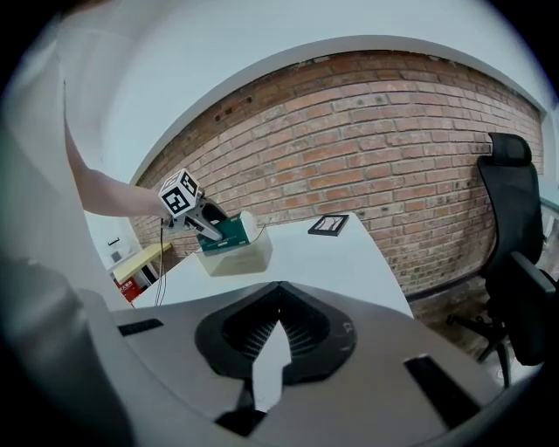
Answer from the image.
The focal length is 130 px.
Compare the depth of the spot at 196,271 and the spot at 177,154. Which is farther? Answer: the spot at 177,154
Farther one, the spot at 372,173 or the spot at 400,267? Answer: the spot at 400,267
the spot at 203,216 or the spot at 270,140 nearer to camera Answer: the spot at 203,216
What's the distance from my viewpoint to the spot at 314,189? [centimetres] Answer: 55.8 cm
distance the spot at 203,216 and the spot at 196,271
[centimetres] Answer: 26.3 cm
